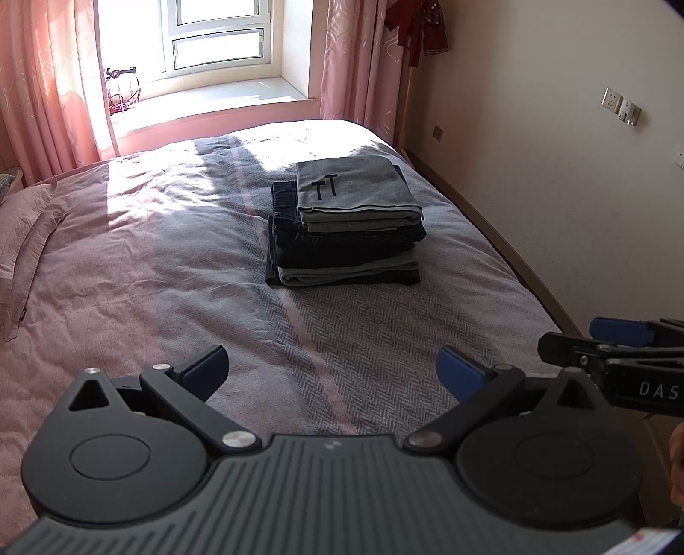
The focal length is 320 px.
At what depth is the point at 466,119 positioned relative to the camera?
1.59m

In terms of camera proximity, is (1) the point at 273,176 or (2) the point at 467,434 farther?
(1) the point at 273,176

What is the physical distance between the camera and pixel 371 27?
1.33 meters

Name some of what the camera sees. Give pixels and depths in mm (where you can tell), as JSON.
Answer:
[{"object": "grey folded garment", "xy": [354, 185], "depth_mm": 636}, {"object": "bright window", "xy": [213, 38]}]

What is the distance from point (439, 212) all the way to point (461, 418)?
30.77 inches

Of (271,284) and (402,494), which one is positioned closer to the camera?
(402,494)

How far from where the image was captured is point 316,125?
44.11 inches

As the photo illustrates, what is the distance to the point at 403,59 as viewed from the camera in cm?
149.0

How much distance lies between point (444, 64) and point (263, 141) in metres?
1.33

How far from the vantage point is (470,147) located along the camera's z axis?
64.99 inches

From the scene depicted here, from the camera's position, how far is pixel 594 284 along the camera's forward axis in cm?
108.2

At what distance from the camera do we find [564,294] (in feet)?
4.17

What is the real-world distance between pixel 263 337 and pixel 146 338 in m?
0.23

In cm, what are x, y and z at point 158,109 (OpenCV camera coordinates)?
(-107.5, -97.2, 152.7)

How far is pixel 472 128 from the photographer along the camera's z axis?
158.4 centimetres

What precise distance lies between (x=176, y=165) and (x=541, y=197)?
157.1cm

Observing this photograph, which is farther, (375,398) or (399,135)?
(399,135)

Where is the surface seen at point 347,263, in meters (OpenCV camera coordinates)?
(0.022, -0.011, 0.612)
